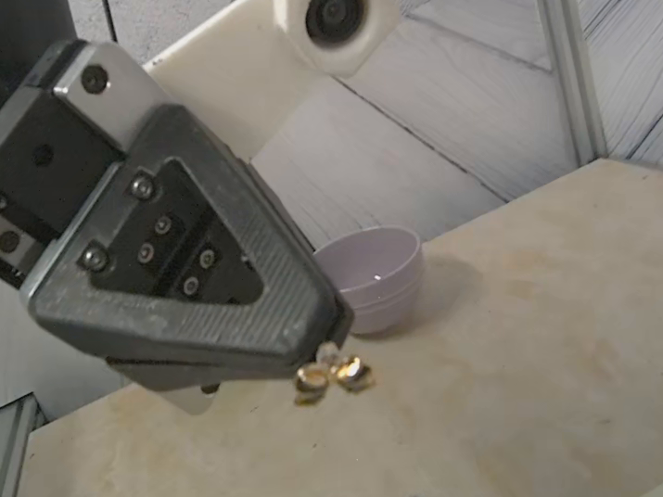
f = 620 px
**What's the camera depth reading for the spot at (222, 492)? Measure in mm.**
462mm

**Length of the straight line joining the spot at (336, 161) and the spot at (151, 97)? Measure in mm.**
548mm

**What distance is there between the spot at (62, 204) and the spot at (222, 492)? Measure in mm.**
343mm

